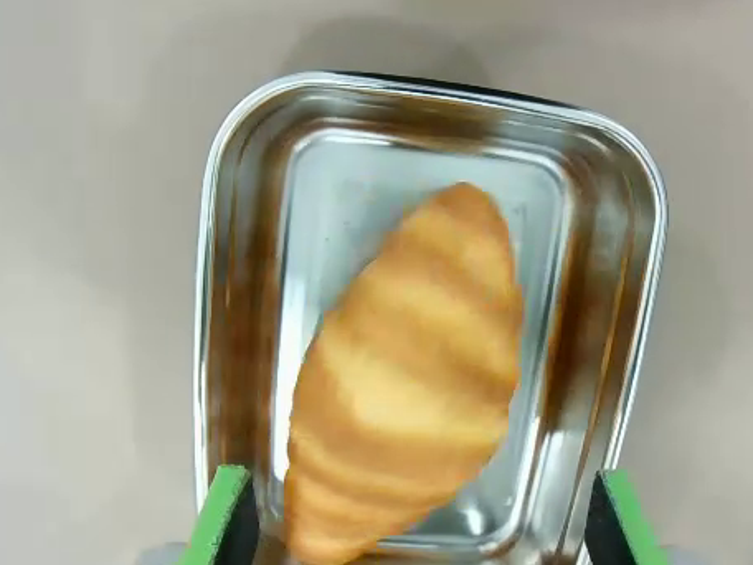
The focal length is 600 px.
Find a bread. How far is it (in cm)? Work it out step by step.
Location: (408, 370)
Edge pixels: (307, 354), (507, 404)
Apparent size = sqrt((507 - 307)**2 + (404 - 354)**2) = 206 px
Real size ~ 6.3 cm
Distance from the camera = focal length * real size / apparent size = 600 * 6.3 / 206 = 18.3 cm
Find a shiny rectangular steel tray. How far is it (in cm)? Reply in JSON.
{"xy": [321, 159], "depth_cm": 19.8}
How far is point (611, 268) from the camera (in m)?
0.182
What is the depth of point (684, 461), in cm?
24.2
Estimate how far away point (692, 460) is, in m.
0.242
